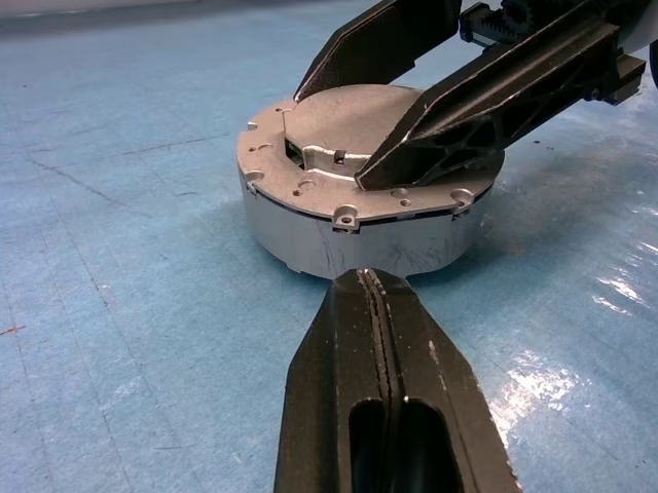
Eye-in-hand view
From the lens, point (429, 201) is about 0.116 m away.
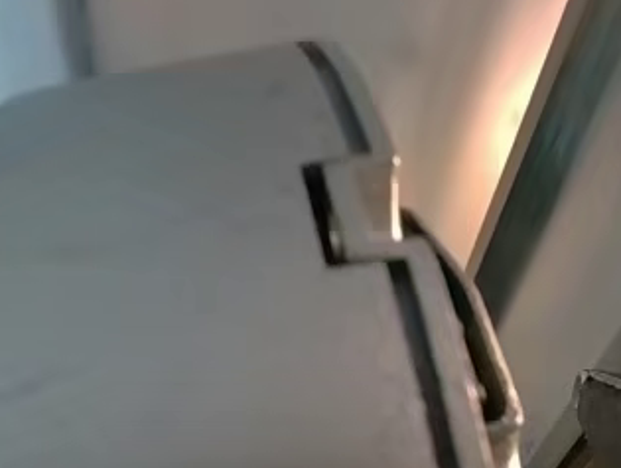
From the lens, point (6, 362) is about 0.058 m away.
